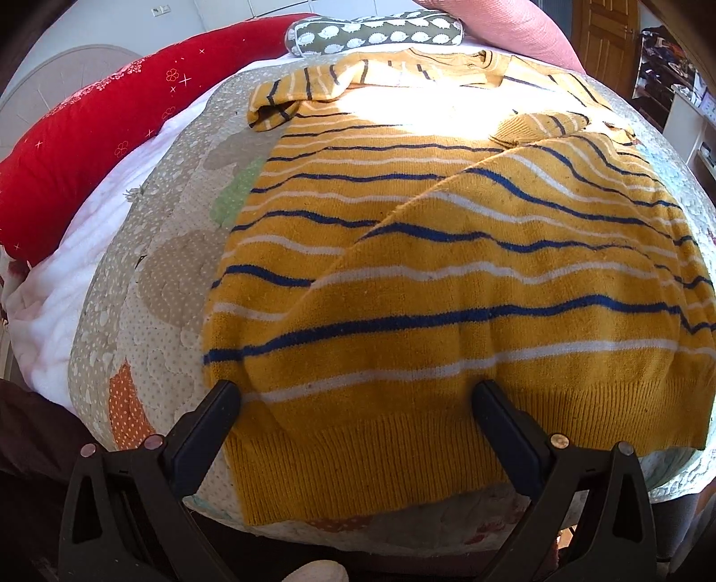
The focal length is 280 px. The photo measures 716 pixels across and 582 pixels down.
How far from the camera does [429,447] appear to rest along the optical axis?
0.090 m

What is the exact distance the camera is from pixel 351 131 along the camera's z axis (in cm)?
19.9

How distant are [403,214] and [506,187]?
2.57 inches

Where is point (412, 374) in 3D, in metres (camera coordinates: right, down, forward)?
(0.020, 0.026, 0.093)

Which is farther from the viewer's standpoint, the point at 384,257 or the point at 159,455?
the point at 384,257

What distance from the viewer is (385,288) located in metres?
0.103

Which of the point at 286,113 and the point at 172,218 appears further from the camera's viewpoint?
the point at 286,113

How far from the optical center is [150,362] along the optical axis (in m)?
0.125

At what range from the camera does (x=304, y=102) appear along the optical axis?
233 mm

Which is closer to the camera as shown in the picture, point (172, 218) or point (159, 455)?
point (159, 455)

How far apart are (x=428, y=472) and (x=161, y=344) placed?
152 mm

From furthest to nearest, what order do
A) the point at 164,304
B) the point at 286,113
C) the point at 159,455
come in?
the point at 286,113, the point at 164,304, the point at 159,455

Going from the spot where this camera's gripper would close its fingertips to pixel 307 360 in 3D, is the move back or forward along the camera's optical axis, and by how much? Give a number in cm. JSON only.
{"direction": "back", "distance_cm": 3.3}

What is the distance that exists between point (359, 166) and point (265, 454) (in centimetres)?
17.4

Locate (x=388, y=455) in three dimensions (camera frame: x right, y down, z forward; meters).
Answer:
(0.012, 0.058, 0.090)

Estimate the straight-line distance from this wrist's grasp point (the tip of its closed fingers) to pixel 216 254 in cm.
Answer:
11.4

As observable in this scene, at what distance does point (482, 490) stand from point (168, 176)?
39.1cm

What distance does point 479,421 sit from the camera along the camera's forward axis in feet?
0.286

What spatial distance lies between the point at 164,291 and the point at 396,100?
269 millimetres

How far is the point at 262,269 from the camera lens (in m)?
0.127

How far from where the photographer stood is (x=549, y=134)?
0.157 metres

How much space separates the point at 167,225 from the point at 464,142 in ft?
0.828

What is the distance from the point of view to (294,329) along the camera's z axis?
0.101 metres

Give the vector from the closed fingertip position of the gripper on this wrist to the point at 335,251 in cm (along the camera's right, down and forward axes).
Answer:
(-1.0, -5.9, 0.4)

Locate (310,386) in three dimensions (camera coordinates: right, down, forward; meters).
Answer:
(-0.017, 0.031, 0.095)

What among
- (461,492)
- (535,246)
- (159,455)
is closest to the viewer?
(159,455)

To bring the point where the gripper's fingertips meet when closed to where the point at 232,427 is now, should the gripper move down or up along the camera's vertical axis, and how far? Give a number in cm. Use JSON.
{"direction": "down", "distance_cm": 1.9}
